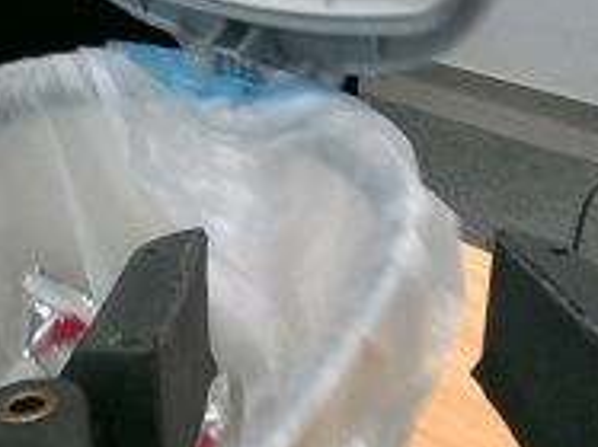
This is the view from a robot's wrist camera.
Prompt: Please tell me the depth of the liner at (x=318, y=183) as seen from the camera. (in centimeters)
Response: 22.5 centimeters.

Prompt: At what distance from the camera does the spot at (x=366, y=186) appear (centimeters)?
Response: 20.6 centimeters.

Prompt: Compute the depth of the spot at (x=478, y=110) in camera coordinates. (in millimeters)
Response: 1896 millimeters.

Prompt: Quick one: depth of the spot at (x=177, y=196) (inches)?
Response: 10.2 inches.

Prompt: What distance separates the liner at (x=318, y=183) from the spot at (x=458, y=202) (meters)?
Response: 1.426 meters.

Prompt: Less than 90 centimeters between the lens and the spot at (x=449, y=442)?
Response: Yep.

